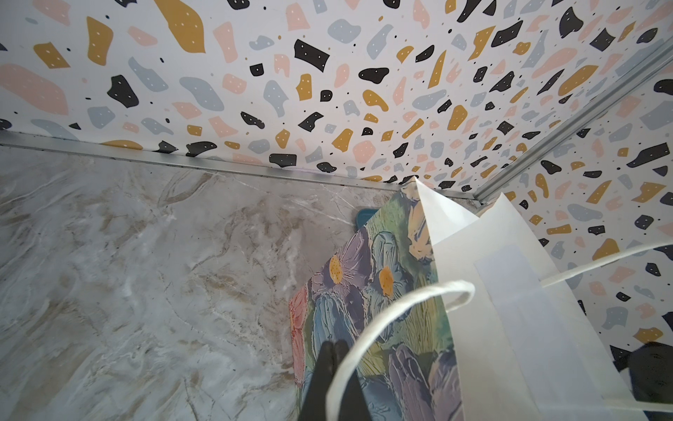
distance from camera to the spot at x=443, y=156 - 60.3 centimeters
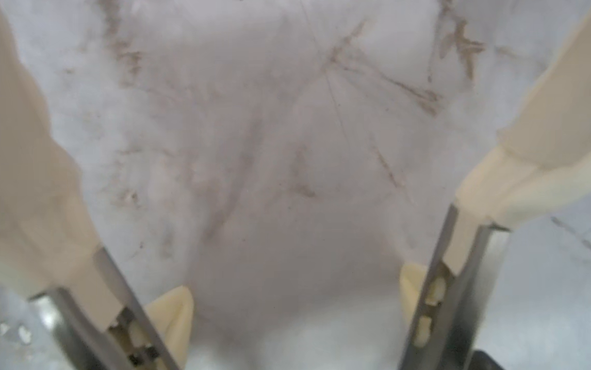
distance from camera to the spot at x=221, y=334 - 11.1 centimeters
